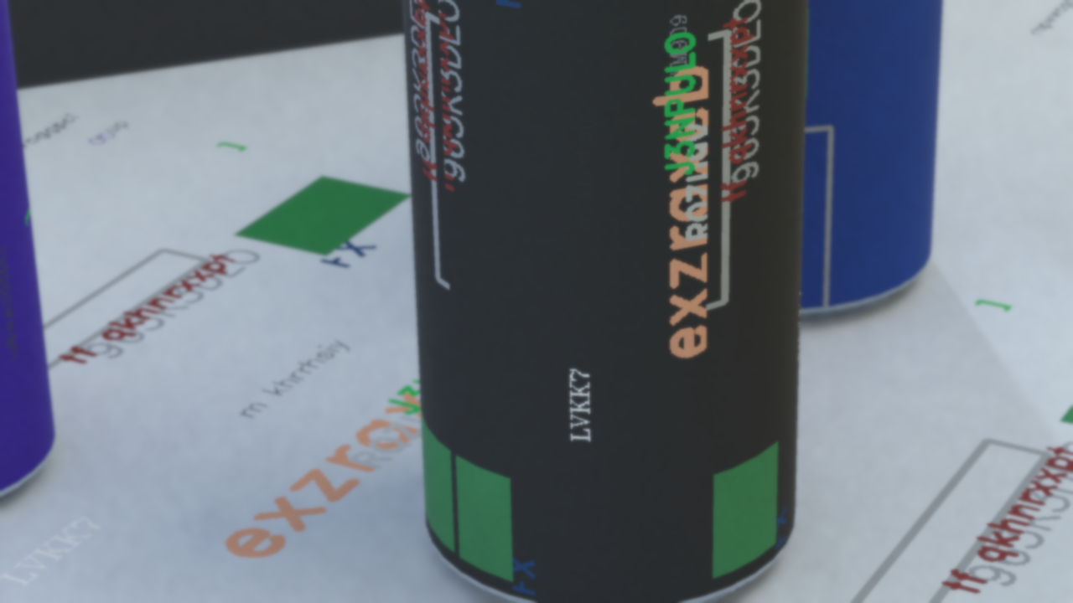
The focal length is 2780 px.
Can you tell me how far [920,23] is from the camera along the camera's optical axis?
0.553 meters

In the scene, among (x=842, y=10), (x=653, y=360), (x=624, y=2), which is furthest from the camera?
(x=842, y=10)

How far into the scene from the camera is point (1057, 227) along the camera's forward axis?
2.006ft

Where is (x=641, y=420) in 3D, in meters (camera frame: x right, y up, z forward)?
(0.017, -0.019, 0.451)

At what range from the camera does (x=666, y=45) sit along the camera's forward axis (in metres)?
0.423

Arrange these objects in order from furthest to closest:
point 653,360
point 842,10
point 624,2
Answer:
1. point 842,10
2. point 653,360
3. point 624,2

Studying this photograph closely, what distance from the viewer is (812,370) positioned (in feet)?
1.815

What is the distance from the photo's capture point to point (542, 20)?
422 millimetres

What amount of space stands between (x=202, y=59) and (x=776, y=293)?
0.289 metres

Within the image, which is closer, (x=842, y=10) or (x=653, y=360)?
(x=653, y=360)

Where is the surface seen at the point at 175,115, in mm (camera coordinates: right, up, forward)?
(-88, 45, 680)

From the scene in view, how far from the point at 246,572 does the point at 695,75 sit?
0.420ft

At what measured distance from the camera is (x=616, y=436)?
1.483ft

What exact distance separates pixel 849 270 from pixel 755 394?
11.1cm

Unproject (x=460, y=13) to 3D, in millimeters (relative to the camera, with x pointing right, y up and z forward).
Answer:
(-12, 45, 429)

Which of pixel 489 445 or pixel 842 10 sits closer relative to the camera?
pixel 489 445

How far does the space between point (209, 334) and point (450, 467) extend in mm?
117

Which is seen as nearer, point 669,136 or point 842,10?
point 669,136

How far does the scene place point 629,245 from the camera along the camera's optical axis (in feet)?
1.433

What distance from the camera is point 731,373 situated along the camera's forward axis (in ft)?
1.490

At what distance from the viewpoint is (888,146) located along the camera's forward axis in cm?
55.8

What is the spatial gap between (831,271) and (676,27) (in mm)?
151
